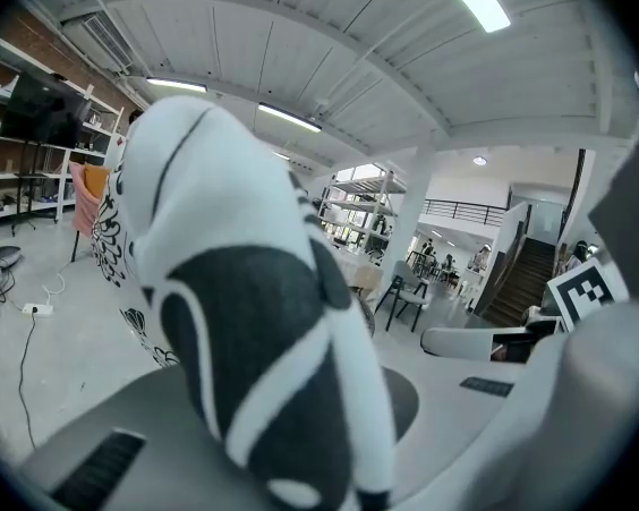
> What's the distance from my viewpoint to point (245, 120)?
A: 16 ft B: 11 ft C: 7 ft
B
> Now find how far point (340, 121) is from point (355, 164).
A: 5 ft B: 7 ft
A
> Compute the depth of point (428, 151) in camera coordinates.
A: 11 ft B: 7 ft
B
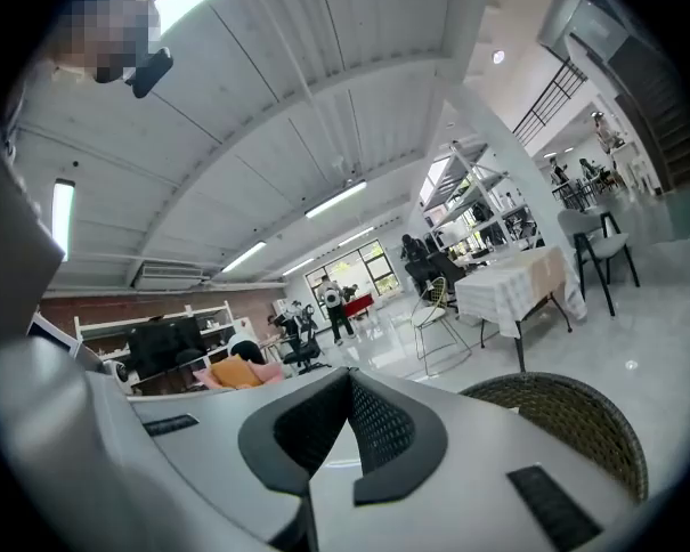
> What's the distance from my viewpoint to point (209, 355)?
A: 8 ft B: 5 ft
A
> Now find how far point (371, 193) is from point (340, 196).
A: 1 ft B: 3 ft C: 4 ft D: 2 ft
C
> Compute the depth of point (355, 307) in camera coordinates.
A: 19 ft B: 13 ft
B
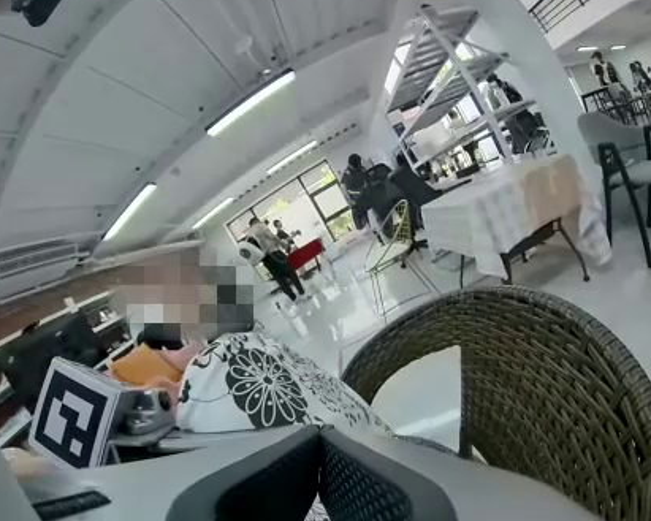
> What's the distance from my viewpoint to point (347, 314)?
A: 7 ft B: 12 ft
A
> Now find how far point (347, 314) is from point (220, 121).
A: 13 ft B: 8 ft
B
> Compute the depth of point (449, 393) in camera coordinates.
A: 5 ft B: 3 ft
B
